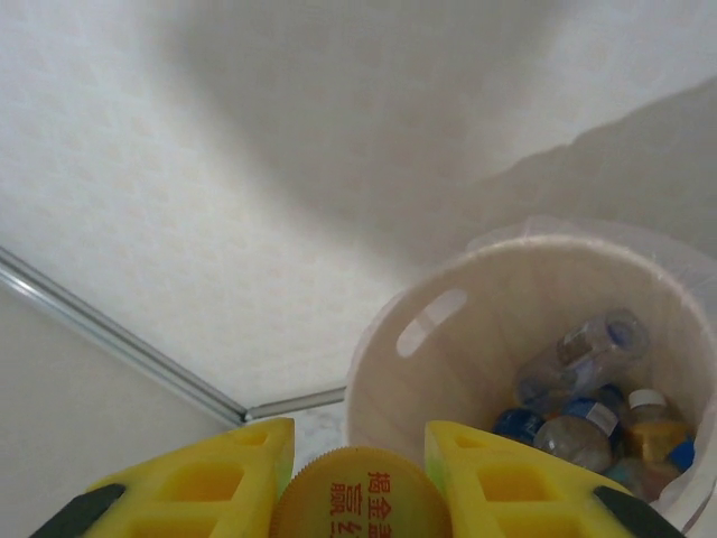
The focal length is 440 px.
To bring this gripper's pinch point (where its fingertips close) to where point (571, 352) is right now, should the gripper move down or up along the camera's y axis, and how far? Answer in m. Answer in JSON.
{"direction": "down", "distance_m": 0.033}

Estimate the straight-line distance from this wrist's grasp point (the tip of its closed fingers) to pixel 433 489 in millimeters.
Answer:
23

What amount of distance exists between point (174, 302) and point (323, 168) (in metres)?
0.392

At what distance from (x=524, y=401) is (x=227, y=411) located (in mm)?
705

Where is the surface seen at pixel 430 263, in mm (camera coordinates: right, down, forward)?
(95, -11, 576)

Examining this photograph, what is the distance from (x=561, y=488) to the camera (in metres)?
0.063

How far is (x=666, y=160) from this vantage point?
1.409ft

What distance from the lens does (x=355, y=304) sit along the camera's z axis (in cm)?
66.0

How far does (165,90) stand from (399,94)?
23.7 centimetres

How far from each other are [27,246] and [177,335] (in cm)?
27.3

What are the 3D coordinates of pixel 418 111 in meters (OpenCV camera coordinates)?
(0.058, -0.156, 0.426)

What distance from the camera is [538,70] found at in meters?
0.383

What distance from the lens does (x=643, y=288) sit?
32.1 cm

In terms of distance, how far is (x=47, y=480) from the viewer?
26.87 inches

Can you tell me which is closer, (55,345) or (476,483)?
(476,483)

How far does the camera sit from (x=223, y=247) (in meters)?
0.607

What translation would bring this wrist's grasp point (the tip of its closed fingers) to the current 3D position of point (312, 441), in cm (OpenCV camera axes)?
(-8.4, 26.8, 70.3)

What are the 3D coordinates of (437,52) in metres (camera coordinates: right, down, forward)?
(0.069, -0.193, 0.384)

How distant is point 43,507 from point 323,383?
477 mm

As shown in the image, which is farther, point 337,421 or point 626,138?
point 337,421

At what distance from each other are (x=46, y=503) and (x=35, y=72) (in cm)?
62.1

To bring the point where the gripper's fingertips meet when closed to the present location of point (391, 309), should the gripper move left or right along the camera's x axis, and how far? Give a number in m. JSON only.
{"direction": "right", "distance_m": 0.031}

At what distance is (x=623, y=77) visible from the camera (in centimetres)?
38.0

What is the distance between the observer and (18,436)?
0.669m

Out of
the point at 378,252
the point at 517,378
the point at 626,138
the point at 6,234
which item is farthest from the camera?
the point at 6,234

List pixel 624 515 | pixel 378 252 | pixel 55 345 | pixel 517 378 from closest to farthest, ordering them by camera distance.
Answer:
pixel 624 515
pixel 517 378
pixel 378 252
pixel 55 345
